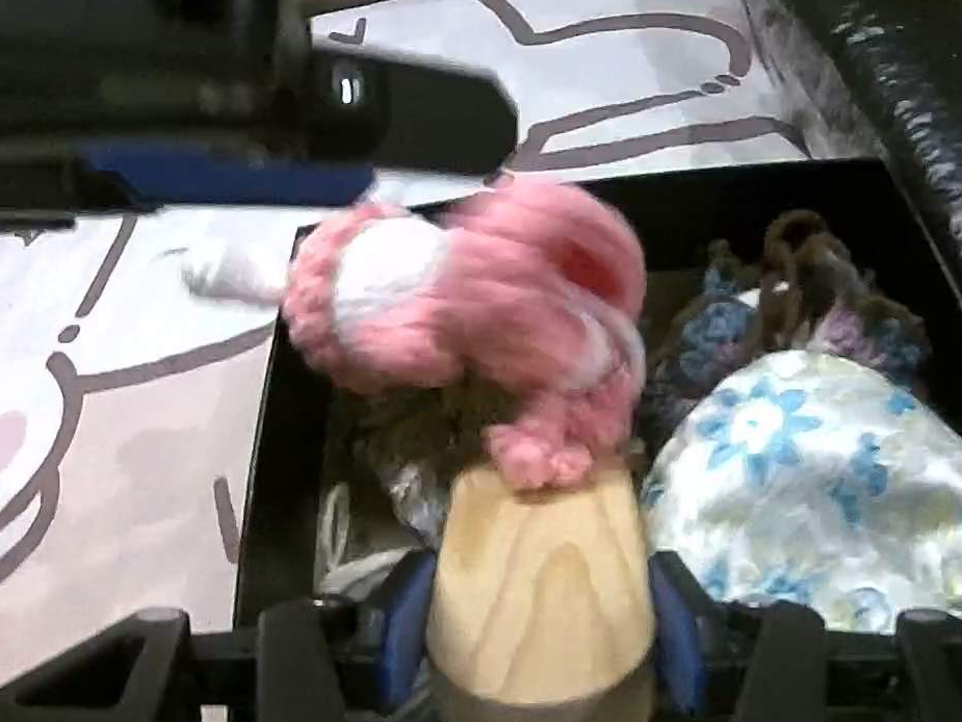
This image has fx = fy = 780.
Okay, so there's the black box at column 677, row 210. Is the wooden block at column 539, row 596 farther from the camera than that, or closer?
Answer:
closer
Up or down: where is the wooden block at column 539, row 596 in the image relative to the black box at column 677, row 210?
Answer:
down
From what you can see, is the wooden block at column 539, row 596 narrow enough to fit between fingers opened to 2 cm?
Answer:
no
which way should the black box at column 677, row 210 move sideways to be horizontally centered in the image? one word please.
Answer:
left
